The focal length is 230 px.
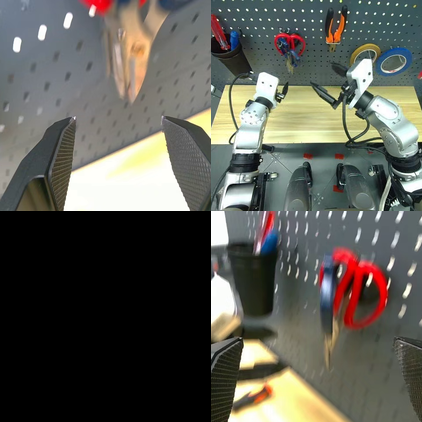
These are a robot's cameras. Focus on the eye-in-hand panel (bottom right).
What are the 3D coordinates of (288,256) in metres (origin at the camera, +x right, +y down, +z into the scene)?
(-0.048, -0.100, 0.374)

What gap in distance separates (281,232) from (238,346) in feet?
1.03

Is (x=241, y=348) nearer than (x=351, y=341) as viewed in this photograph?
Yes

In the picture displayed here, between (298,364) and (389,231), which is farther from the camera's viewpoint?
(298,364)

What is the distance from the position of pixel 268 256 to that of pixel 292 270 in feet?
0.22

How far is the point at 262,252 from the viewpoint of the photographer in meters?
0.31

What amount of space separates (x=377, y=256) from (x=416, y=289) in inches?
2.07

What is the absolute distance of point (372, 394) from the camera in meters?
0.32

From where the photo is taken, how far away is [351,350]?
323 mm

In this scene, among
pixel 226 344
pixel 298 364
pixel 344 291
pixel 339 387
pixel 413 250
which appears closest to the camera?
pixel 226 344

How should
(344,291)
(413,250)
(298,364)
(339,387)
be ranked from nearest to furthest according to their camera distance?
1. (413,250)
2. (344,291)
3. (339,387)
4. (298,364)

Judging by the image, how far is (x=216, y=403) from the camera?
0.230ft

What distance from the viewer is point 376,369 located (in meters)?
0.30

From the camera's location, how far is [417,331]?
235mm

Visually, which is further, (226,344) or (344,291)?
(344,291)

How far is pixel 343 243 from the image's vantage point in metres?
0.28

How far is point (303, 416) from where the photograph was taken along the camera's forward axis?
396 mm

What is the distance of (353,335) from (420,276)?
4.68 inches

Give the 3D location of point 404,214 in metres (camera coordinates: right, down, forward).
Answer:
(0.080, -0.093, 0.214)

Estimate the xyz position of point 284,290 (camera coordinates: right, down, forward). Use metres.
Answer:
(-0.061, -0.049, 0.418)

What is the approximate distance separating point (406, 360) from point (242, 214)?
47.2 centimetres

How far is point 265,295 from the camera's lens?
0.36m

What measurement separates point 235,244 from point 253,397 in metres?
0.28
